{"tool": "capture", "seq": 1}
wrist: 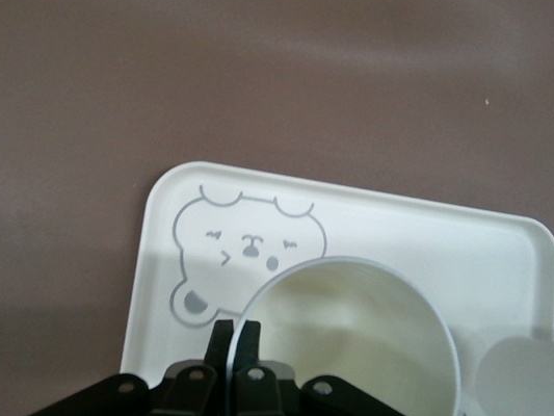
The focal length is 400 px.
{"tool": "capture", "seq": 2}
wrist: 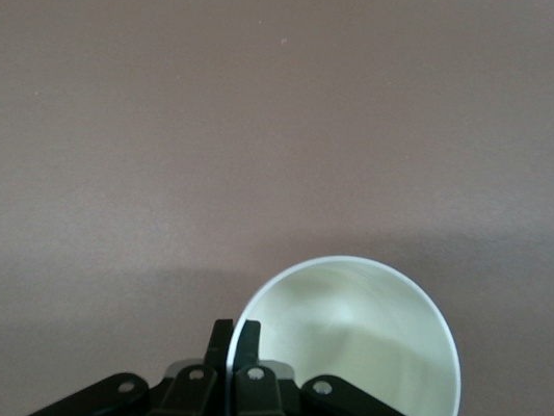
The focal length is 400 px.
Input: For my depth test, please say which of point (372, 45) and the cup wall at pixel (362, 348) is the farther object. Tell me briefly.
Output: Farther: point (372, 45)
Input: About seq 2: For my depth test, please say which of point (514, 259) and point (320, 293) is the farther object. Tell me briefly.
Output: I think point (514, 259).
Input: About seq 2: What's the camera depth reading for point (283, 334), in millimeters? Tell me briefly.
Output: Estimated at 208 millimetres.
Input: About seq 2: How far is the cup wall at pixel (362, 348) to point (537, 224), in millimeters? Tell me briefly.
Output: Roughly 166 millimetres in a straight line.
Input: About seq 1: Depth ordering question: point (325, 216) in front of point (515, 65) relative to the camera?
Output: Yes
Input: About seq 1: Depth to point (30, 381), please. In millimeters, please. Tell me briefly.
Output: Its depth is about 230 millimetres.
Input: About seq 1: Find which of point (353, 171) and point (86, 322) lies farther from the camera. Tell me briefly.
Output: The more distant is point (353, 171).
